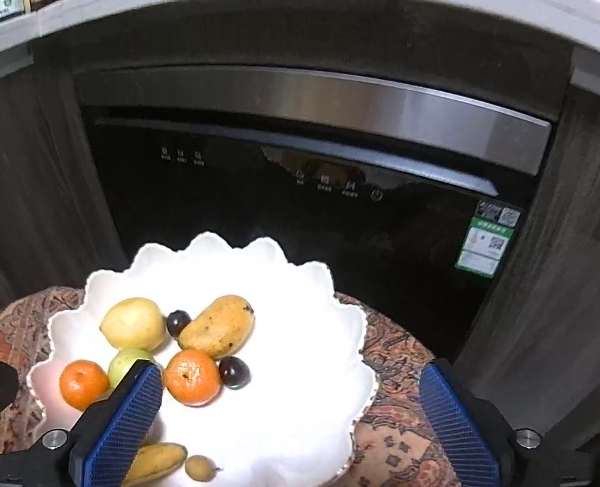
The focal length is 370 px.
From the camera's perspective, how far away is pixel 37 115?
0.429 m

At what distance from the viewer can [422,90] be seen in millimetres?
277

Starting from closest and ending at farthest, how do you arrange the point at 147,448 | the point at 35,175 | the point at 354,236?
the point at 147,448
the point at 354,236
the point at 35,175

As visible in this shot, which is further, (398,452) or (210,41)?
(210,41)

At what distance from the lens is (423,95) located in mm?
278

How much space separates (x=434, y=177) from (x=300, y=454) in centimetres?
26.4

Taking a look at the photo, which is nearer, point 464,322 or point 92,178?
point 464,322

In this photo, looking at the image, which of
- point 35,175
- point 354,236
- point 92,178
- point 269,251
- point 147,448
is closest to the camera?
point 147,448

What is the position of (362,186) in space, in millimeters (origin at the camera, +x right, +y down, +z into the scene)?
(62, -57, 361)

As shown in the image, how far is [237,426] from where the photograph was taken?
0.275 metres

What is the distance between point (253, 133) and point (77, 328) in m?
0.269

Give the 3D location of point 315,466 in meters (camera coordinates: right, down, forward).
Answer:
(0.011, 0.152, 0.218)

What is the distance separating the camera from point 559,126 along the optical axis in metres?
0.240

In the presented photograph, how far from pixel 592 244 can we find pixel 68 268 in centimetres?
76.6

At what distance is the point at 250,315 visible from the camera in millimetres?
333

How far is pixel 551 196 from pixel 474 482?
0.978 feet

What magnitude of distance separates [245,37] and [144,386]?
32.3cm

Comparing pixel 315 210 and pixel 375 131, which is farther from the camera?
pixel 315 210

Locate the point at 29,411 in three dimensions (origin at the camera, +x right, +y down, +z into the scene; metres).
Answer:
(-0.272, 0.166, 0.266)

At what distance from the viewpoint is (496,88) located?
9.79 inches

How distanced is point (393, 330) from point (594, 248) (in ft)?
0.757

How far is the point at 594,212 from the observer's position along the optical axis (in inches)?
10.28

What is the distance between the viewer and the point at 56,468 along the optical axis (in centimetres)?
5.7
